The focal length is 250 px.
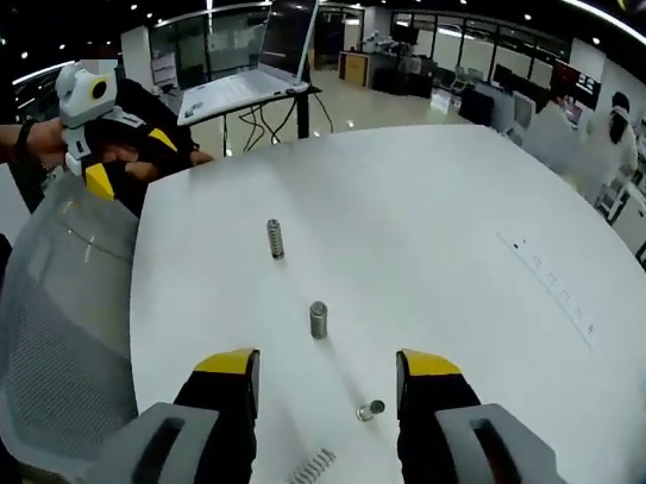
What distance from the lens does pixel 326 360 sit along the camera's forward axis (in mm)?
230

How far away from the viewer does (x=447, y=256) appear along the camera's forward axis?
0.326 metres

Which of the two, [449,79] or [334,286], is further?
[449,79]

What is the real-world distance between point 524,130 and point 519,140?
11.3 centimetres

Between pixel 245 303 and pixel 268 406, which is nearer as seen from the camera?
pixel 268 406

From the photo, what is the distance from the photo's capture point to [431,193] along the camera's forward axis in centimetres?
43.3

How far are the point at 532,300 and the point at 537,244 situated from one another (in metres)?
0.146

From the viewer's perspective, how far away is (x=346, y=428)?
0.181 meters

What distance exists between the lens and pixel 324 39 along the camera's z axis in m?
4.223

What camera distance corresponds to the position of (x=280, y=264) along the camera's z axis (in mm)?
315

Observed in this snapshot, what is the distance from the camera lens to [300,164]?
0.496 meters

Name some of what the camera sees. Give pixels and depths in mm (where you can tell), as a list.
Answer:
- loose spring (311, 471)
- bare pin (371, 408): 149 mm

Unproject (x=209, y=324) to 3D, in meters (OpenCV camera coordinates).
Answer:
(-0.127, 0.092, 0.253)

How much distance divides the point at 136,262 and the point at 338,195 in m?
0.351

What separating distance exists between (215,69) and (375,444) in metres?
6.321

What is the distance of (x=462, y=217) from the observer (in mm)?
388

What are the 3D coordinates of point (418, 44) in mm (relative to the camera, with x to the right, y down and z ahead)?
(2026, -4218, 3862)
